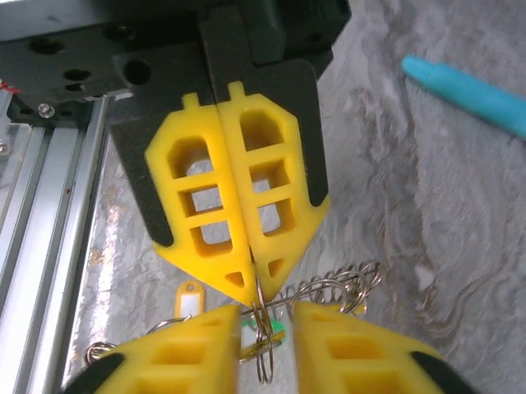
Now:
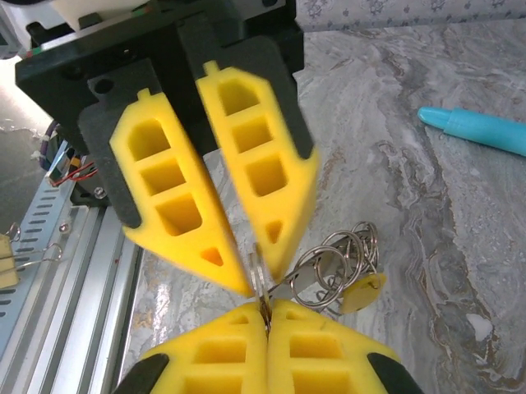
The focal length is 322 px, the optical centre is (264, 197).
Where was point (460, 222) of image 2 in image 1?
[423, 181]
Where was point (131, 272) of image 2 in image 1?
[85, 204]
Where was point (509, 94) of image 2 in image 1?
[488, 56]
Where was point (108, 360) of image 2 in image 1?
[63, 295]
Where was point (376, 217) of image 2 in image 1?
[347, 168]
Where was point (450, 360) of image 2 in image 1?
[395, 306]
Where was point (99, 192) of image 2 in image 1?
[45, 110]
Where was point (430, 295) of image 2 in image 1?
[386, 247]
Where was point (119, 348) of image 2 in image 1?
[75, 282]
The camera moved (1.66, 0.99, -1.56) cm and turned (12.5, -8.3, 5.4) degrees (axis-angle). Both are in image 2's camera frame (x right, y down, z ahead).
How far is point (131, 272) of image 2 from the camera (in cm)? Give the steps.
Match in image 1: (85, 204)
Lens distortion: small
Corrected for the turn = (85, 204) rotated by (-12.5, 8.3, -5.4) degrees = (142, 287)
Shift in y = 287 − 272 = 15 px
Pixels from centre = 287 − 197 = 90 px
Depth = (focal length × move down − pixels from centre × move ahead) / shift = (322 × 0.99 − 90 × (-1.56)) / 15 = (318.78 − (-140.4)) / 15 = 459.18 / 15 = 30.6 cm
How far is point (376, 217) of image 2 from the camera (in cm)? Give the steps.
Match in image 1: (347, 168)
Lens distortion: small
Corrected for the turn = (347, 168) rotated by (-12.5, 8.3, -5.4) degrees = (399, 228)
Shift in x = 399 − 376 = 23 px
Pixels from centre = 399 − 264 = 135 px
Depth = (focal length × move right − pixels from centre × move ahead) / shift = (322 × 1.66 − 135 × (-1.56)) / 23 = (534.52 − (-210.6)) / 23 = 745.12 / 23 = 32.4 cm
